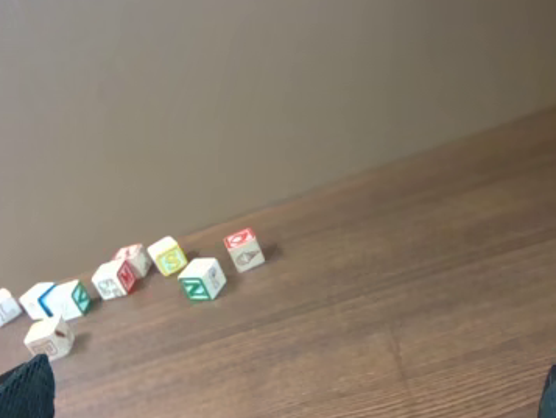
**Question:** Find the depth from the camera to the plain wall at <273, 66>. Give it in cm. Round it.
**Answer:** Around 57 cm.

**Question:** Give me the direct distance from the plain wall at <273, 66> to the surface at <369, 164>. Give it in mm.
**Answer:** My estimate is 170 mm.

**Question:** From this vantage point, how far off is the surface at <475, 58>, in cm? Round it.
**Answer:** It's 58 cm away.

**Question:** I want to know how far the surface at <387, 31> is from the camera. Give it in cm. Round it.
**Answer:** Depth: 57 cm.

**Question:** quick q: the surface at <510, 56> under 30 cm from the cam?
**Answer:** No

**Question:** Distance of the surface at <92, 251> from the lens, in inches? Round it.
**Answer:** Depth: 26 in.

